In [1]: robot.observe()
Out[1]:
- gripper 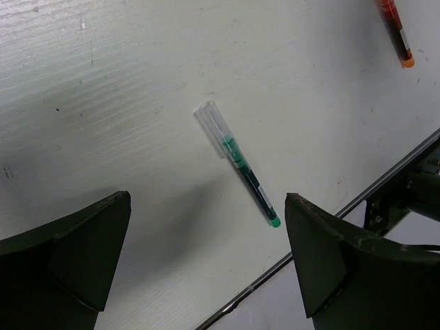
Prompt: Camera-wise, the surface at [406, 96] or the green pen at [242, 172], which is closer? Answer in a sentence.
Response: Measured from the camera, the closer of the surface at [406, 96] and the green pen at [242, 172] is the green pen at [242, 172].

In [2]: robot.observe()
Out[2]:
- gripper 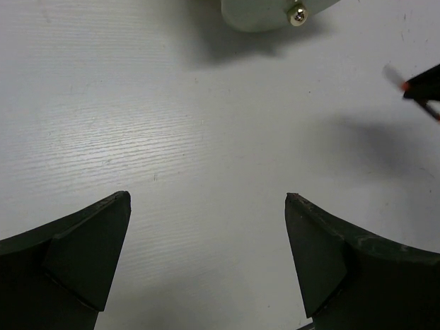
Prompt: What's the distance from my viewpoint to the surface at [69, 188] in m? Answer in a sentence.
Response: Measured from the camera, the surface at [69, 188] is 0.258 m away.

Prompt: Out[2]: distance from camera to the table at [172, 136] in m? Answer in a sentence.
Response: The z-distance from the camera to the table at [172, 136] is 0.303 m.

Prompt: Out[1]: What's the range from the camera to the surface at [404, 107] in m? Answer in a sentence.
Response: The surface at [404, 107] lies at roughly 0.348 m from the camera.

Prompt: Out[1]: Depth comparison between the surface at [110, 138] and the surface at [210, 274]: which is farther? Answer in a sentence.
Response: In terms of distance to the camera, between the surface at [110, 138] and the surface at [210, 274] the larger belongs to the surface at [210, 274].

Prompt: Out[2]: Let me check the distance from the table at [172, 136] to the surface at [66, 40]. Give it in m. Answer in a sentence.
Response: Taking depth into account, the table at [172, 136] and the surface at [66, 40] are 0.145 m apart.

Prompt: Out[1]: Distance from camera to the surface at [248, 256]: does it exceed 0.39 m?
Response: nope

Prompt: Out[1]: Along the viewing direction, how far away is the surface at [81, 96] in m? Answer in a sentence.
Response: The distance between the lens and the surface at [81, 96] is 0.144 m.

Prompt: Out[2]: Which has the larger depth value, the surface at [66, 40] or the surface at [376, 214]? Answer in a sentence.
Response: Of the pair the surface at [66, 40] and the surface at [376, 214], the one farther out is the surface at [376, 214].

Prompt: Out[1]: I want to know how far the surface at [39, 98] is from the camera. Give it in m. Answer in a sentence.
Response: The depth of the surface at [39, 98] is 0.134 m.

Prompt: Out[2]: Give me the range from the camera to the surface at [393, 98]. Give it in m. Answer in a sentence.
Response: The z-distance from the camera to the surface at [393, 98] is 0.442 m.

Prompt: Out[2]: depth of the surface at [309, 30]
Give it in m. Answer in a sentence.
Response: The depth at the surface at [309, 30] is 0.402 m.

